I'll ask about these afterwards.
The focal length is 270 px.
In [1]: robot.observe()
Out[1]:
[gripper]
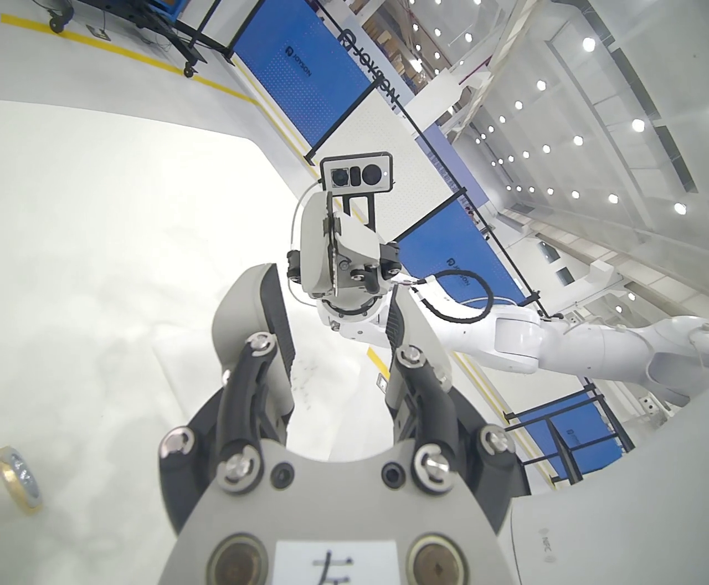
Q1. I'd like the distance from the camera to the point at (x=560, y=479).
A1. The camera is 382 cm from the point at (x=560, y=479).

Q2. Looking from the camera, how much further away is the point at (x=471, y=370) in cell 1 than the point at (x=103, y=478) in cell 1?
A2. The point at (x=471, y=370) in cell 1 is farther by 364 cm.

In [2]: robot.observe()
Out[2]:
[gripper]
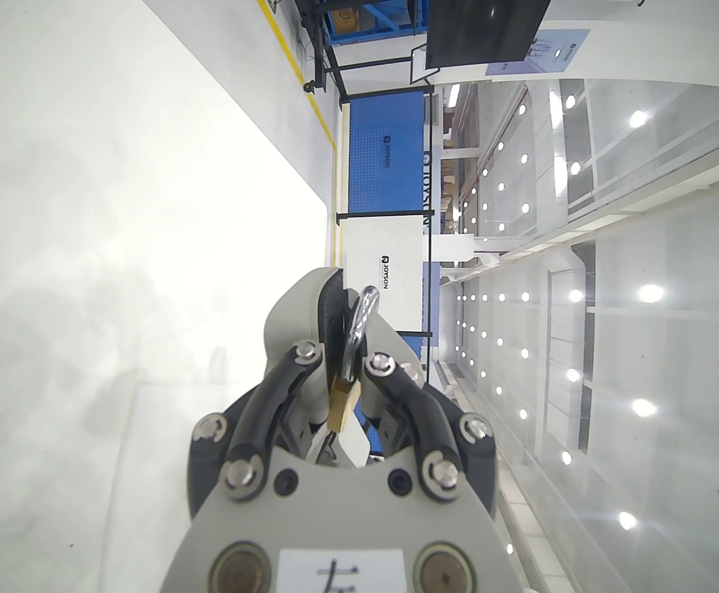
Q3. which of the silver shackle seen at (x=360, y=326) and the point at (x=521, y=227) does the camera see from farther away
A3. The farther one is the point at (x=521, y=227).

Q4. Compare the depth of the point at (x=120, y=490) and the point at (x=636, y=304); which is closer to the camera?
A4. That's the point at (x=120, y=490).

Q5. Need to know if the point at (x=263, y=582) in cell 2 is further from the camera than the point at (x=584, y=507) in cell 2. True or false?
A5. false

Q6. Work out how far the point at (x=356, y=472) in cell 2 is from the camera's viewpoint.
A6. I'd say 6 cm.

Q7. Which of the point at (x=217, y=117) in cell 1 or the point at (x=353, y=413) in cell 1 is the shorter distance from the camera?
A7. That would be the point at (x=353, y=413) in cell 1.

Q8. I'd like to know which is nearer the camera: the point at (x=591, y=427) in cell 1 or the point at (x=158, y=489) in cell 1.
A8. That's the point at (x=158, y=489) in cell 1.

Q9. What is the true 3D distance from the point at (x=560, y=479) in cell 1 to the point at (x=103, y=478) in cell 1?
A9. About 578 cm apart.

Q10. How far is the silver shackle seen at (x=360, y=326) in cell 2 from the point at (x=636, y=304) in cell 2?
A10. I get 440 cm.

